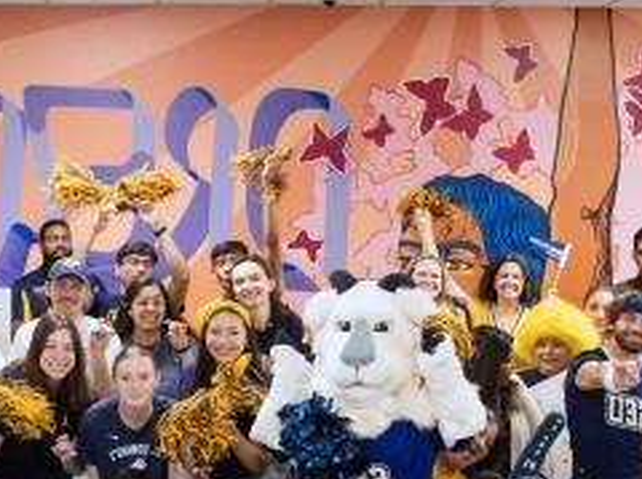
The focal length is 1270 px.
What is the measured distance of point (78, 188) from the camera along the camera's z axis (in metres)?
5.51

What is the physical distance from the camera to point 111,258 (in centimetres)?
765

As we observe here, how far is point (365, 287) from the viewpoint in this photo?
4.07m

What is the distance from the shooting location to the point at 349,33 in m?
7.92

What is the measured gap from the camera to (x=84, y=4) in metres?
7.63

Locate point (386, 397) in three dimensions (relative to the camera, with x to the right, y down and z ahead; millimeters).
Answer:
(202, 493, 3987)

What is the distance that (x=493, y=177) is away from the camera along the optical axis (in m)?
8.03

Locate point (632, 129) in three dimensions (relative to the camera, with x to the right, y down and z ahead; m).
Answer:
(1.86, -0.65, 8.11)

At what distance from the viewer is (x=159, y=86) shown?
781 centimetres

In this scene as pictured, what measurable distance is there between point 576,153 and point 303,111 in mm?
1677

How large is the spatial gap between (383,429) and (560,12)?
466 cm

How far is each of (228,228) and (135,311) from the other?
10.9 ft

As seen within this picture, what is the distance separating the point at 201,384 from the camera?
4.42 m

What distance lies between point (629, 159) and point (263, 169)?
11.0 ft

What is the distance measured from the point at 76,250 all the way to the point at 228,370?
3.44 m

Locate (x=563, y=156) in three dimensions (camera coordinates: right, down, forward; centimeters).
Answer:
(145, -49, 806)

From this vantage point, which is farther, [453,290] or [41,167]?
[41,167]

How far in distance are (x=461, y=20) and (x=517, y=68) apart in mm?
448

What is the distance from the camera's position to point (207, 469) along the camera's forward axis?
4.09 m
